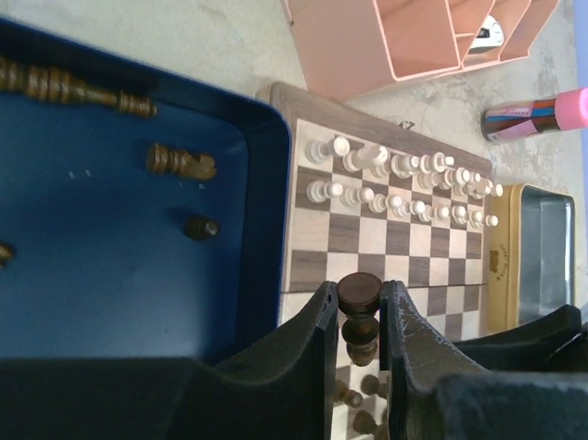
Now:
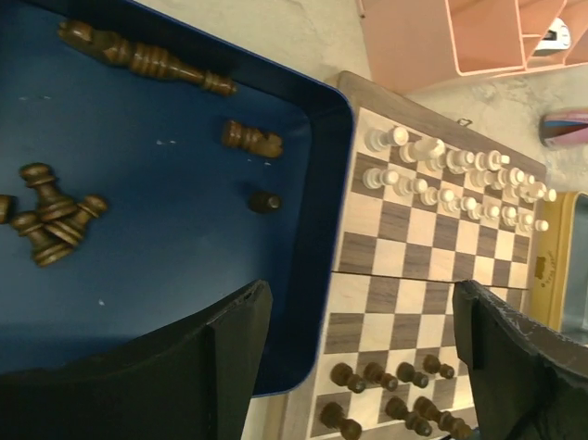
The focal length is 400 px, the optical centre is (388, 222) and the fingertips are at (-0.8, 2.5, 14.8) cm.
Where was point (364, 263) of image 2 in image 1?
[315, 279]
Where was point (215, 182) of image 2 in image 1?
[142, 213]
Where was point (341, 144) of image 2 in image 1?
[280, 161]
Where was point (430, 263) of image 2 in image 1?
[385, 271]
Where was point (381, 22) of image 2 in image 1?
[311, 29]
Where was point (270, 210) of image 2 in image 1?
[208, 236]
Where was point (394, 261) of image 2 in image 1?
[347, 274]
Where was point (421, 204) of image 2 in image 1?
[370, 212]
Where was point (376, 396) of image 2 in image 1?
[342, 413]
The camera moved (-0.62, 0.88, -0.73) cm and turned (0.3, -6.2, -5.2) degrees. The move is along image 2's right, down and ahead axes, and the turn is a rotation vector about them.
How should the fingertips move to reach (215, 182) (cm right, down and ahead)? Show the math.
In image 1: (142, 213)
Lens distortion: small, but the shift is too small to rely on once the turn is undone
Estimated depth ≈ 25.1 cm
Right of the camera = (x − centre x) × depth / focal length = (215 − 388) × 25.1 / 400 = -10.9 cm
Down from the camera = (y − centre y) × depth / focal length = (182 − 222) × 25.1 / 400 = -2.5 cm
From the fingertips = (right, down, depth) − fingertips = (-10.9, -2.5, 25.1) − (-0.8, 2.5, 14.8) = (-10.1, -5.0, 10.3) cm
Between the fingers? no
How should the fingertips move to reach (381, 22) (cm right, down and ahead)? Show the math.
In image 1: (311, 29)
Lens distortion: small
Without the rotation = (311, 29) rotated by (-0.3, 6.2, 5.2) degrees = (373, 30)
Disparity in x = 373 − 381 = -8 px, too small to triangulate
Estimated depth ≈ 30.1 cm
Right of the camera ≈ -0.5 cm
Down from the camera ≈ -15.2 cm
From the fingertips = (right, down, depth) − fingertips = (-0.5, -15.2, 30.1) − (-0.8, 2.5, 14.8) = (0.3, -17.7, 15.3) cm
Between the fingers? no
